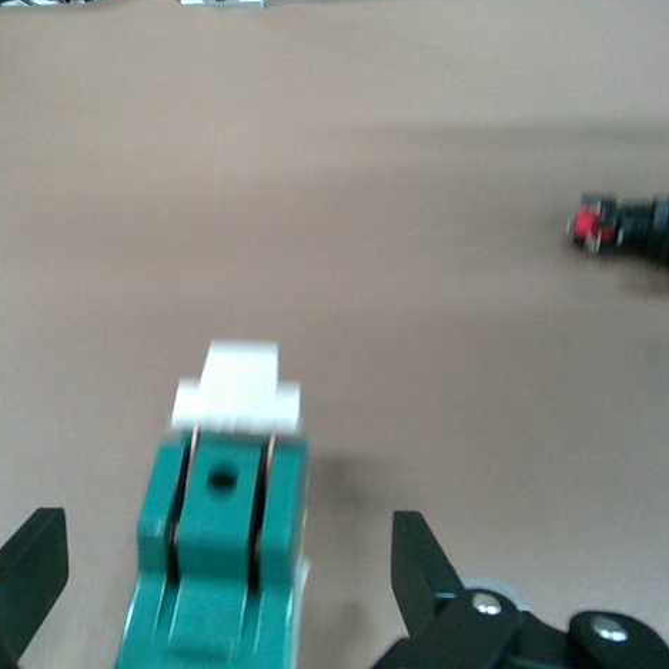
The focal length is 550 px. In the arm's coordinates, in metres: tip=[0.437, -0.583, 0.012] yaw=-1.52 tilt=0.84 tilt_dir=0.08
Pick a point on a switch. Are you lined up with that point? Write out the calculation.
Switch: at (223, 548)
Going straight down, the gripper lands at: (229, 541)
Gap right in the image ≈ 0.000 m
Gap up in the image ≈ -0.011 m
Image right, in the arm's axes = (cos(yaw), sin(yaw)) = (cos(-1.52), sin(-1.52)) = (0.051, -0.999)
Image up, in the arm's axes = (-sin(yaw), cos(yaw)) = (0.999, 0.051)
Move = gap right × image right + gap up × image up = 0.000 × (0.051, -0.999) + (-0.011) × (0.999, 0.051) = (-0.011, -0.001) m
New position = tip + move = (0.437, -0.583) + (-0.011, -0.001) = (0.426, -0.584) m
Distance to move = √((-0.011)² + (-0.001)²) = 0.011 m
Lined up (within 0.02 m)? 0.011 < 0.02, so yes
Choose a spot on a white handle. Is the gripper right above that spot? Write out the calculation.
White handle: at (236, 390)
Going straight down, the gripper lands at: (229, 541)
Gap right in the image ≈ 0.004 m
Gap up in the image ≈ 0.036 m
Image right, in the arm's axes = (cos(yaw), sin(yaw)) = (cos(-1.52), sin(-1.52)) = (0.051, -0.999)
Image up, in the arm's axes = (-sin(yaw), cos(yaw)) = (0.999, 0.051)
Move = gap right × image right + gap up × image up = 0.004 × (0.051, -0.999) + 0.036 × (0.999, 0.051) = (0.036, -0.002) m
New position = tip + move = (0.437, -0.583) + (0.036, -0.002) = (0.473, -0.585) m
Distance to move = √(0.036² + (-0.002)²) = 0.036 m
Lined up (within 0.02 m)? 0.036 ≥ 0.02, so no
